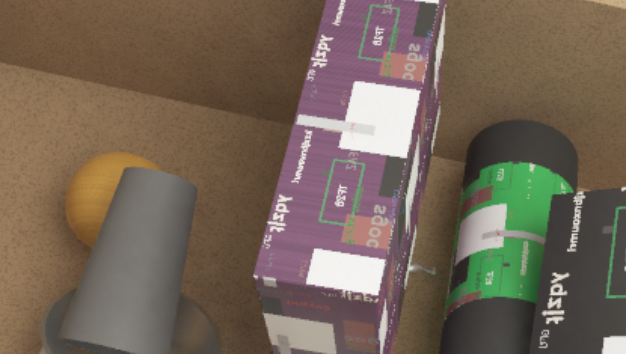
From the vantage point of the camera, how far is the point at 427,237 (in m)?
0.81

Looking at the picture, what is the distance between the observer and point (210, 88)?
826 mm

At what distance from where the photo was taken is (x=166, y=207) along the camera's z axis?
699mm

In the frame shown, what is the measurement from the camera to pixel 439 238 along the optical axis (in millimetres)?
814

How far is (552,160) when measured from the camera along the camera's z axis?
0.73 m

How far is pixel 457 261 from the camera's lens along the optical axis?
27.46 inches

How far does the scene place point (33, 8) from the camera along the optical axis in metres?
0.78

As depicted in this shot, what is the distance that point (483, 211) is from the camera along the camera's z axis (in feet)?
2.32
